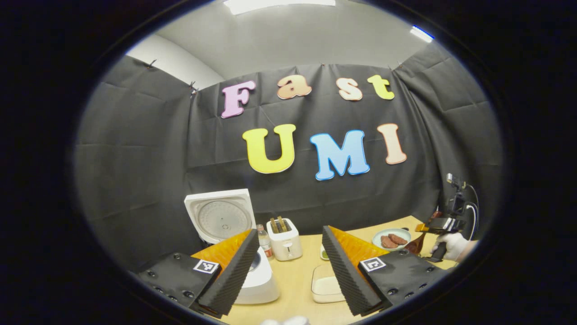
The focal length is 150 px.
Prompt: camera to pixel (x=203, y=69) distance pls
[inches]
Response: 68.5

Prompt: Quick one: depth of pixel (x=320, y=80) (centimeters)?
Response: 91.1

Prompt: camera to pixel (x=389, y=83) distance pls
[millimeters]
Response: 835

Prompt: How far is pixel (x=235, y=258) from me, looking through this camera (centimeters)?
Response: 8.1

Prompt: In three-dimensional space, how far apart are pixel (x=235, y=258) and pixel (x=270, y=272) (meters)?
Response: 0.362

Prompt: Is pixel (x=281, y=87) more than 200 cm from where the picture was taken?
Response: no

